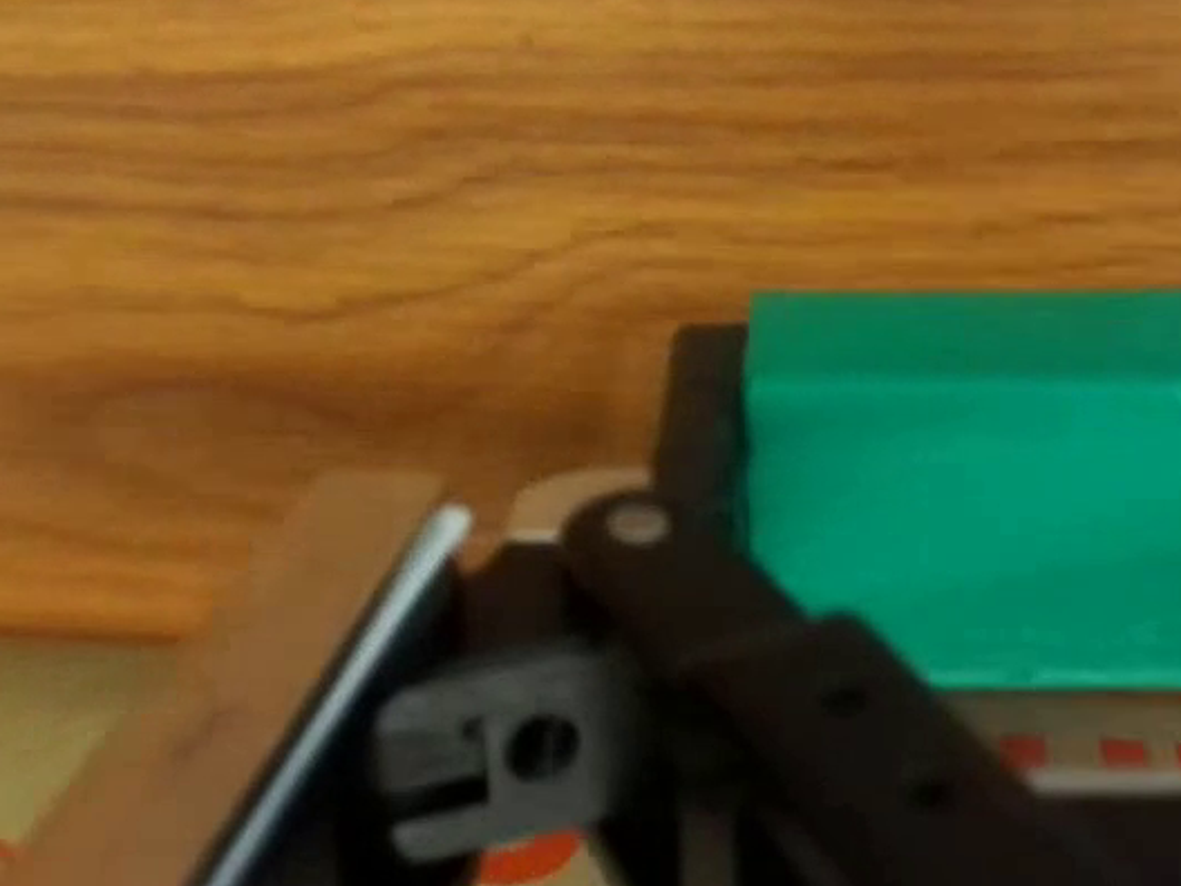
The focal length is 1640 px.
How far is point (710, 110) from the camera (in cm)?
21.1
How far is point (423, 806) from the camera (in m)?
0.114
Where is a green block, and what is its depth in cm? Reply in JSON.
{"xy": [1097, 522], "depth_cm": 14.7}
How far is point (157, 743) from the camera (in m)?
0.095
